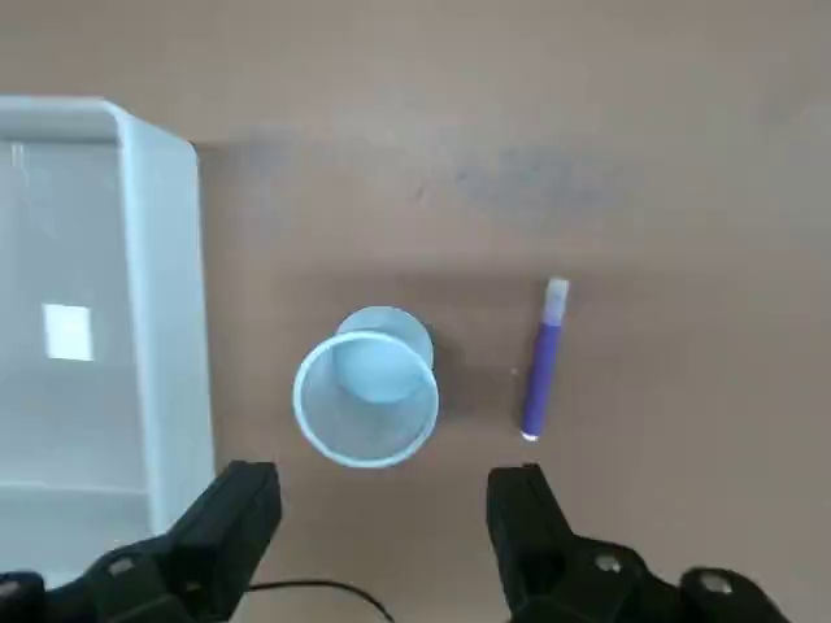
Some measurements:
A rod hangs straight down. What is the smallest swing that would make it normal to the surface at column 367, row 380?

about 4°

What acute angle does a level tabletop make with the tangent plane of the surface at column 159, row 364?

about 85°

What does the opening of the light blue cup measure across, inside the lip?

about 82 millimeters

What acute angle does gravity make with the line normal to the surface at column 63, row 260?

about 1°

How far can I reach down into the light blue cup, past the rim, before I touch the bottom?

about 87 millimeters

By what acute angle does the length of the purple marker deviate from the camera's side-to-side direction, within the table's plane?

about 83°

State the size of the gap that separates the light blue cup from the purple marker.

about 71 millimeters

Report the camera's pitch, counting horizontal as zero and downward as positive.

about 78°

